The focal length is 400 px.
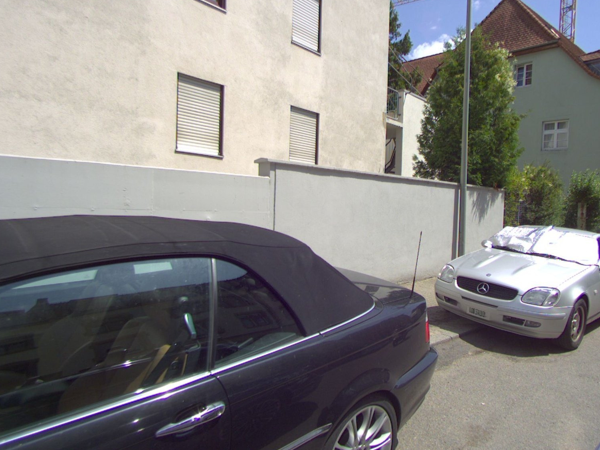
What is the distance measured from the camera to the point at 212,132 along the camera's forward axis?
7.51 meters

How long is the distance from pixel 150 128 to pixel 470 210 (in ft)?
22.9

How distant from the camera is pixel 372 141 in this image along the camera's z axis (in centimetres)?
1102

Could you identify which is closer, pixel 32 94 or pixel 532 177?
pixel 32 94

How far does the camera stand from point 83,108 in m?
5.95

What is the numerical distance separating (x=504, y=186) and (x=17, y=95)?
1031cm

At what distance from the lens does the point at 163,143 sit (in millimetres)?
6811

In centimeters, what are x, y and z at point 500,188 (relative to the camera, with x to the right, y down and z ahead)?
(507, -89, 978)

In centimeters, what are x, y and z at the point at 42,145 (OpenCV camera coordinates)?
(-355, -106, 563)

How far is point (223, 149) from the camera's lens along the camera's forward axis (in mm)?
7669

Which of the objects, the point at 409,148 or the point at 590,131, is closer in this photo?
the point at 409,148

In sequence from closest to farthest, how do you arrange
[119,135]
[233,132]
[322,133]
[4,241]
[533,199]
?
[4,241] → [119,135] → [233,132] → [322,133] → [533,199]

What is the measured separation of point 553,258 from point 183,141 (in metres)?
6.08

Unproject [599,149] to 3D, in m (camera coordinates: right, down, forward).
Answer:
(13.95, -3.40, 17.75)

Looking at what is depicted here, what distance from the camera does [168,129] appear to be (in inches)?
270

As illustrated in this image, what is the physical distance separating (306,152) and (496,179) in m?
5.03

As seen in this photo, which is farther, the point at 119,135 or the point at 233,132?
the point at 233,132

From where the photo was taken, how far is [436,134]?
10.4 metres

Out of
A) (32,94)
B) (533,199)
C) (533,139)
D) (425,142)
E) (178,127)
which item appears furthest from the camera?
(533,139)

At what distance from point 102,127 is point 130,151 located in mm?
529

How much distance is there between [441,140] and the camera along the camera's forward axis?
32.6 feet

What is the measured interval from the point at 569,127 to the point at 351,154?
48.5ft

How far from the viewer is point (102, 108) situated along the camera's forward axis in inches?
241
